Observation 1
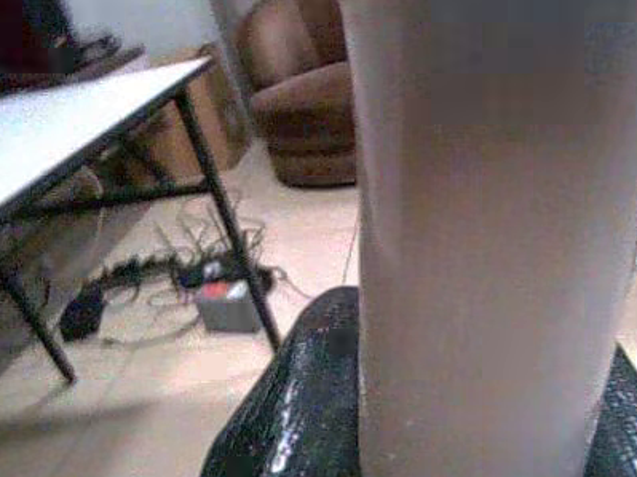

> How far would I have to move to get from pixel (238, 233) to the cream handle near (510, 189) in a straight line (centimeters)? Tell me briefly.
roughly 118.9 cm
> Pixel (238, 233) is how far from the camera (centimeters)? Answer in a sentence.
I'd say 122.8 cm.
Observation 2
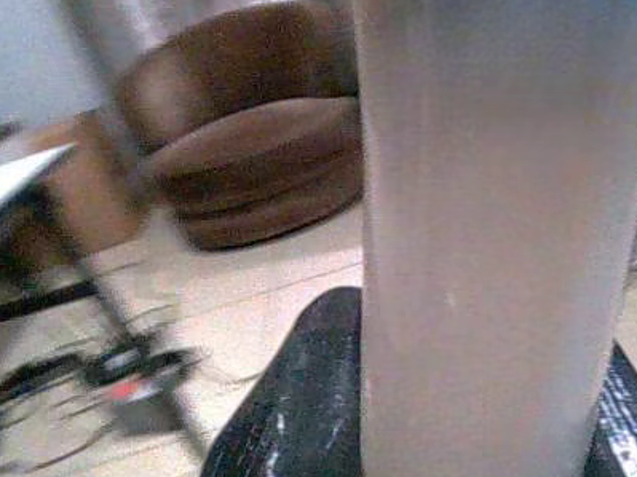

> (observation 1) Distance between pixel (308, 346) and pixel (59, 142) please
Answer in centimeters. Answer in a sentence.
They're about 88.0 cm apart.
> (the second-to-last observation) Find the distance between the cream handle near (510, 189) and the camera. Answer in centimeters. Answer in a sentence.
I'd say 5.0 cm.
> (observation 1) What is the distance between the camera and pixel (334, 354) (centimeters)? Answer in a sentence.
I'd estimate 6.6 cm.
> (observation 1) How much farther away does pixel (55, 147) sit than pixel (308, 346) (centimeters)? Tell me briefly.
78.6 cm farther.
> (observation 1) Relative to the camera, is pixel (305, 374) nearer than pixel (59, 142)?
yes
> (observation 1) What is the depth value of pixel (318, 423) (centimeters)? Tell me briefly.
Approximately 6.0 cm.
